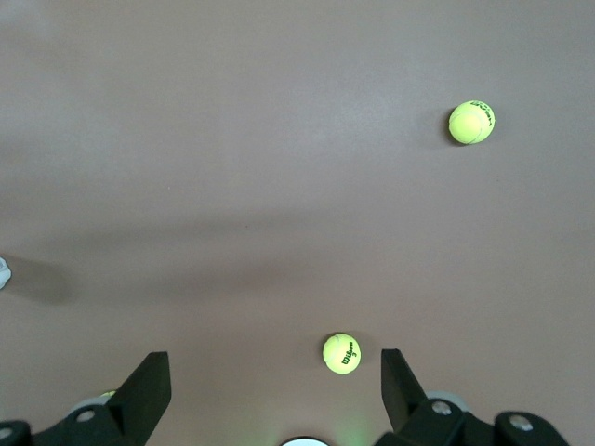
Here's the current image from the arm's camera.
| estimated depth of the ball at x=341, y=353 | 64.0 centimetres |
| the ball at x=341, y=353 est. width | 7.1 centimetres |
